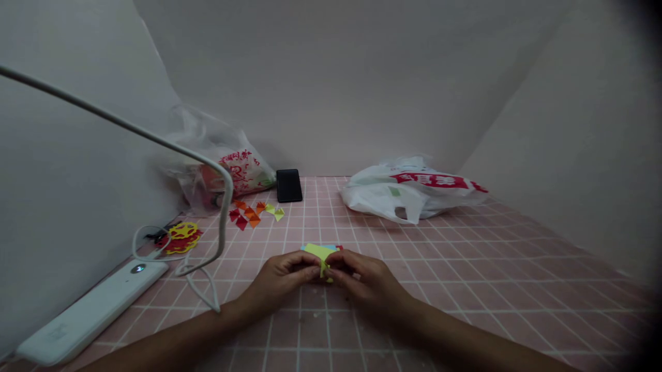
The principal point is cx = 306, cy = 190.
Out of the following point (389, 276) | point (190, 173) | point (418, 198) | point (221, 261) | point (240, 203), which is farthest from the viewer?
point (240, 203)

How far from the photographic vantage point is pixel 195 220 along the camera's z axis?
43.6cm

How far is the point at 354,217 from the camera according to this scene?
1.407 ft

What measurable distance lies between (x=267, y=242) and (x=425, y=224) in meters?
0.389

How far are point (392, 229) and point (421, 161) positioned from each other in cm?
35.9

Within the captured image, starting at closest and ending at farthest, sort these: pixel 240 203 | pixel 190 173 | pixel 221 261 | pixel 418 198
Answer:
pixel 221 261 < pixel 418 198 < pixel 190 173 < pixel 240 203

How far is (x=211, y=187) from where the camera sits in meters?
0.425

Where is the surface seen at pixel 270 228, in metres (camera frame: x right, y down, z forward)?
(-0.089, 0.128, 0.404)

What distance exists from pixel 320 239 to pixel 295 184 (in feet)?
0.820

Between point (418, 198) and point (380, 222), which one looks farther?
point (380, 222)

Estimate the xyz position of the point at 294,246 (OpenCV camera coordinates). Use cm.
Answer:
(-2.5, 16.4, 35.0)

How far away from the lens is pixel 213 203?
45.1 cm

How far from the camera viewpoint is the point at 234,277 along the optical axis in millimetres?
294

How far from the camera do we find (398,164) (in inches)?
21.80

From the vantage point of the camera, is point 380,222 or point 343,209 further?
point 343,209

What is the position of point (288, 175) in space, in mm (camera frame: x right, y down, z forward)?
(-62, -62, 560)

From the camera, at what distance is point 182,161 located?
38.5 cm

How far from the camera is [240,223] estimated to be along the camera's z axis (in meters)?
0.420

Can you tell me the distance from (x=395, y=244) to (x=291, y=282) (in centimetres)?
25.0

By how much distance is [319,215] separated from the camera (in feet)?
1.441

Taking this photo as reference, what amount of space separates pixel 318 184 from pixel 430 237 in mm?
371

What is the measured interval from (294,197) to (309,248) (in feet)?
0.704

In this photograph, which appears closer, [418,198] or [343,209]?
[418,198]
